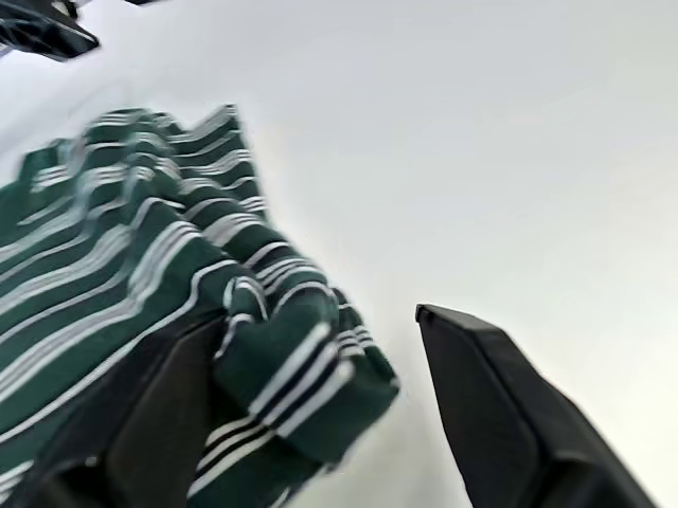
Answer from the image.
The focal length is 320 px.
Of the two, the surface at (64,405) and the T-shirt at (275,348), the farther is the surface at (64,405).
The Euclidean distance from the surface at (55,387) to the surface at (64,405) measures 0.8 centimetres.
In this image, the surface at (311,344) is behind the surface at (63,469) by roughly 3.2 centimetres.
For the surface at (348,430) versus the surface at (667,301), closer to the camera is the surface at (348,430).
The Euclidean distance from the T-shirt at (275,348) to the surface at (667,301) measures 12.9 centimetres.
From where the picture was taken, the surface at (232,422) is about 8.6 centimetres away.
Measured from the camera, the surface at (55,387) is 11.8 centimetres away.
